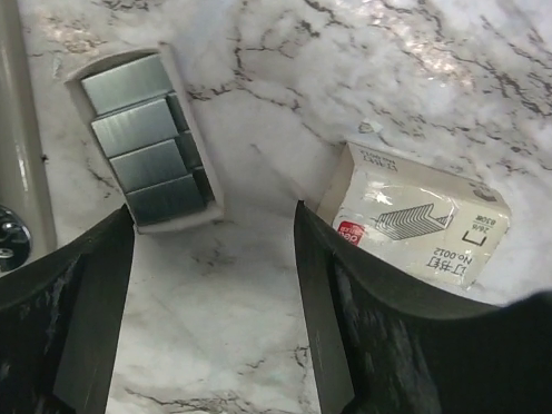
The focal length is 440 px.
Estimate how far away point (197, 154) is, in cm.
13.1
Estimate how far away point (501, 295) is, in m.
0.17
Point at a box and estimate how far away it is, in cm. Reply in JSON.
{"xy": [432, 222], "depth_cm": 13.3}
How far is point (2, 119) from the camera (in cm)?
13.3
